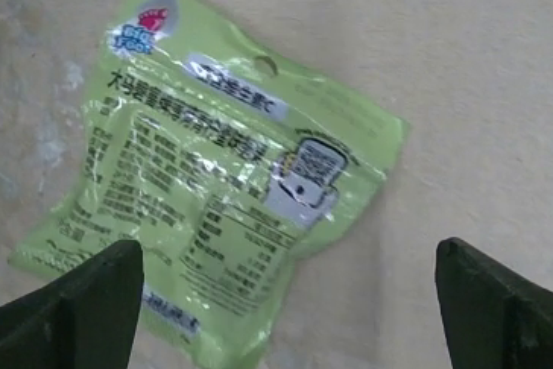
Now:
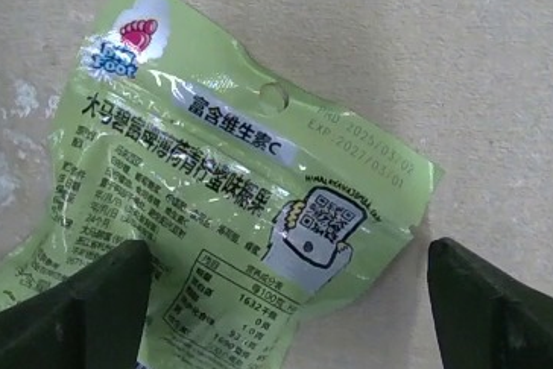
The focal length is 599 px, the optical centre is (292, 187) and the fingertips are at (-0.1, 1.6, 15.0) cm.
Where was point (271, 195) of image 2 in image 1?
[267, 148]
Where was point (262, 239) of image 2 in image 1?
[261, 184]
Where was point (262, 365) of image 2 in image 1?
[266, 296]
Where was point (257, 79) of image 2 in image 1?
[251, 53]
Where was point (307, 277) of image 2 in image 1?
[301, 215]
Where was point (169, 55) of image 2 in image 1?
[178, 35]
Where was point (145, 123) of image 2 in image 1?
[160, 92]
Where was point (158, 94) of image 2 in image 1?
[171, 67]
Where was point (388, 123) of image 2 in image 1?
[362, 85]
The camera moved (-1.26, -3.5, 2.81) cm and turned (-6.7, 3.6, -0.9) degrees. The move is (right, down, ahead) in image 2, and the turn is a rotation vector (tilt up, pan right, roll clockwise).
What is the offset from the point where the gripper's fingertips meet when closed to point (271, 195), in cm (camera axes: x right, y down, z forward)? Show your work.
In image 1: (267, 148)
Lens distortion: small
With the camera's turn undone = (267, 148) rotated by (6.7, -3.6, 0.9) degrees = (230, 76)
Shift in y = 76 - 195 = -119 px
Pixels from centre = 76 - 187 = -111 px
Depth = (focal length × move down - pixels from centre × move ahead) / shift = (599 × (-3.5) - (-111) × 2.81) / (-119) = (-2096.5 - (-311.91)) / (-119) = -1784.59 / (-119) = 15.0 cm
Right of the camera = (x - centre x) × depth / focal length = (271 - 292) × 15.0 / 599 = -0.5 cm
Down from the camera = (y - centre y) × depth / focal length = (195 - 187) × 15.0 / 599 = 0.2 cm
From the fingertips = (right, down, depth) - fingertips = (-0.5, 0.2, 15.0) - (-0.1, 1.6, 15.0) = (-0.4, -1.4, 0.0) cm
Is that point where the fingertips would close? maybe
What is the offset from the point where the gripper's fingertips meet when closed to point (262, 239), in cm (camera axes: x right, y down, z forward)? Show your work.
In image 1: (261, 184)
Lens distortion: small
With the camera's turn undone = (261, 184) rotated by (6.7, -3.6, 0.9) degrees = (223, 113)
Shift in y = 113 - 239 = -126 px
Pixels from centre = 113 - 187 = -74 px
Depth = (focal length × move down - pixels from centre × move ahead) / shift = (599 × (-3.5) - (-74) × 2.81) / (-126) = (-2096.5 - (-207.94)) / (-126) = -1888.56 / (-126) = 15.0 cm
Right of the camera = (x - centre x) × depth / focal length = (262 - 292) × 15.0 / 599 = -0.8 cm
Down from the camera = (y - centre y) × depth / focal length = (239 - 187) × 15.0 / 599 = 1.3 cm
From the fingertips = (right, down, depth) - fingertips = (-0.8, 1.3, 15.0) - (-0.1, 1.6, 15.0) = (-0.7, -0.3, 0.0) cm
Is that point where the fingertips would close? yes
